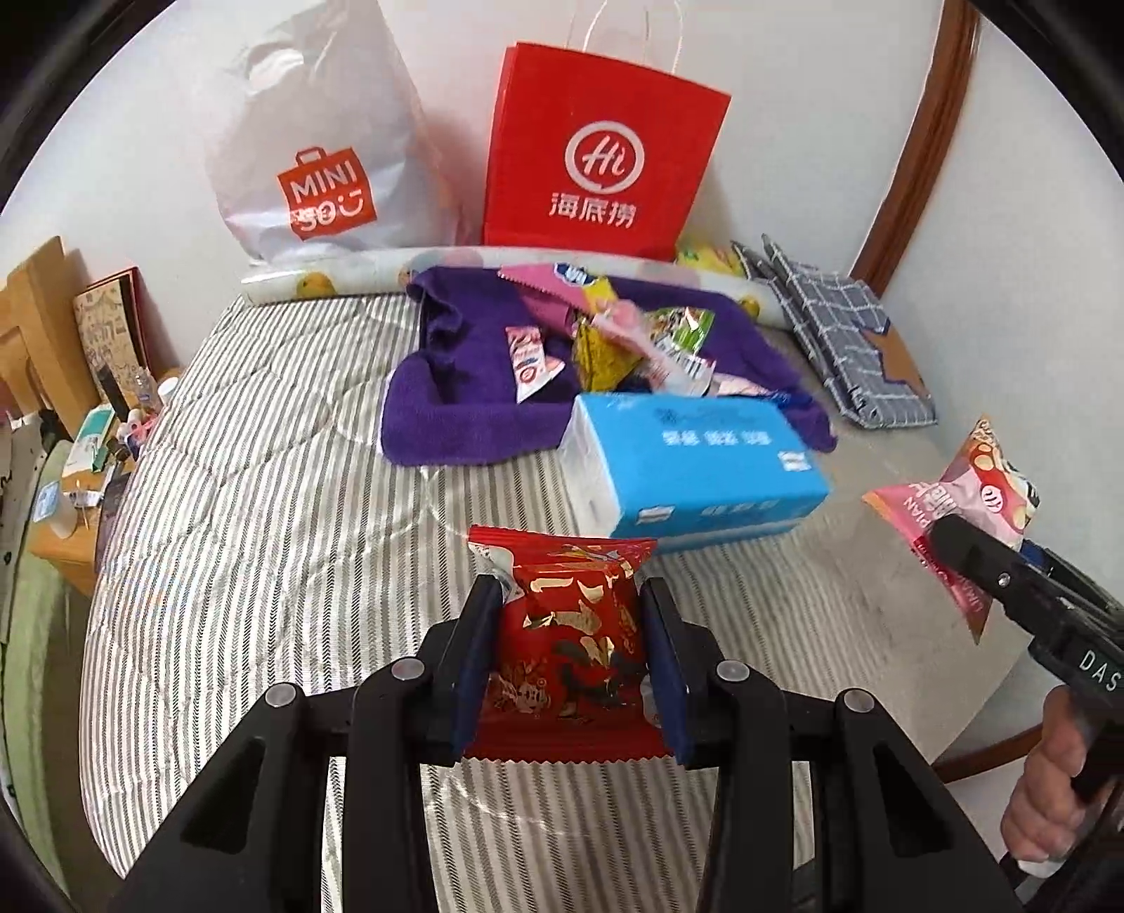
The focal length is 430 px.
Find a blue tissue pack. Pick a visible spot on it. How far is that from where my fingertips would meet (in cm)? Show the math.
Where the fingertips would meet: pixel (570, 590), depth ~ 13.1 cm
Blue tissue pack: pixel (692, 466), depth ~ 22.5 cm
Forward = object depth - fingertip depth = 22.5 - 13.1 = 9.4 cm
Right of the fingertips ~ 6.5 cm
Down from the fingertips ~ -4.1 cm
Straight-line distance = sqrt(forward**2 + right**2 + down**2) = sqrt(9.4**2 + 6.5**2 + (-4.1)**2) = 12.1 cm
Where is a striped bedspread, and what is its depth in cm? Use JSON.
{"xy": [267, 506], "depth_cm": 21.8}
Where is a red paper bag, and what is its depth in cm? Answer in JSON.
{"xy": [603, 147], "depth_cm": 35.1}
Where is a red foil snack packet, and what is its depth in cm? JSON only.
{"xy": [566, 653], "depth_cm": 9.6}
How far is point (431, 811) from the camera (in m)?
0.141
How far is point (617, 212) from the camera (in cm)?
41.4
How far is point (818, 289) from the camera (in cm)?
52.4
